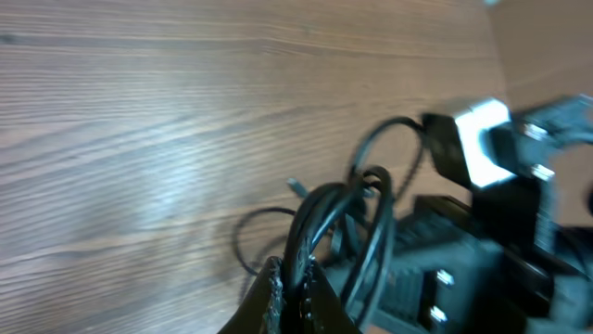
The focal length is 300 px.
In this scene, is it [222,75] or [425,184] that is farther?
[425,184]

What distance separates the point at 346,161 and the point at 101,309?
35.5 cm

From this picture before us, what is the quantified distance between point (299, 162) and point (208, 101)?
0.481 feet

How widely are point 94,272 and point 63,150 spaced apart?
0.411 ft

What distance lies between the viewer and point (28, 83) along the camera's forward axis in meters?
0.293

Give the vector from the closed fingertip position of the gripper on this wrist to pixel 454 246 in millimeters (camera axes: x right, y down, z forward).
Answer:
(74, 3, 45)

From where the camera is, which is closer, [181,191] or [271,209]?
[181,191]

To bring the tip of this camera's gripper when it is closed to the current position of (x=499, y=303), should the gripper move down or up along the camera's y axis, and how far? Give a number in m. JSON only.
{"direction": "down", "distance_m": 0.030}

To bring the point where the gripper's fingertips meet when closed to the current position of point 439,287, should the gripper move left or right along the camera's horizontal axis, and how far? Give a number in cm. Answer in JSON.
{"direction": "right", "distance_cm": 7.0}

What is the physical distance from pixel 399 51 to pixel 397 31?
0.042m

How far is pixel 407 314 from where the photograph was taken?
15.7 cm

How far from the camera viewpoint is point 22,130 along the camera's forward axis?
28.6 centimetres

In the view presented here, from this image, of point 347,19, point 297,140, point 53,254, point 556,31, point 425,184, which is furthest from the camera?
point 556,31

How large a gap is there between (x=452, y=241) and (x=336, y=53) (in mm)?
413

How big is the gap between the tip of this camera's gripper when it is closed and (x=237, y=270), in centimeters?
29.5

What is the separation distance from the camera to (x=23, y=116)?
28.8cm

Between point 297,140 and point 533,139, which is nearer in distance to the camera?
point 533,139

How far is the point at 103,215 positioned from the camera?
0.308 metres

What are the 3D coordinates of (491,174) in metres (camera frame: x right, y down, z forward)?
(0.091, 0.004, 0.140)

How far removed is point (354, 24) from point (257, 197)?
34.8cm

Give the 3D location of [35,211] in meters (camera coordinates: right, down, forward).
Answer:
(-0.248, 0.042, 0.282)

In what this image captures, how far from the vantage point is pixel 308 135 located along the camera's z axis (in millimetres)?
442

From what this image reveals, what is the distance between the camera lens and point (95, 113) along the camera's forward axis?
31.7 centimetres

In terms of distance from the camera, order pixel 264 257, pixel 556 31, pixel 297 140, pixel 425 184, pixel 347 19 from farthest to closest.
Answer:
pixel 556 31 > pixel 425 184 > pixel 347 19 > pixel 297 140 > pixel 264 257

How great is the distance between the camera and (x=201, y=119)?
14.58 inches

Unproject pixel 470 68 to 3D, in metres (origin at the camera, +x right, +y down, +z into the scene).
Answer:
(0.393, -0.225, 0.680)

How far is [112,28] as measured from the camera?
1.103 feet
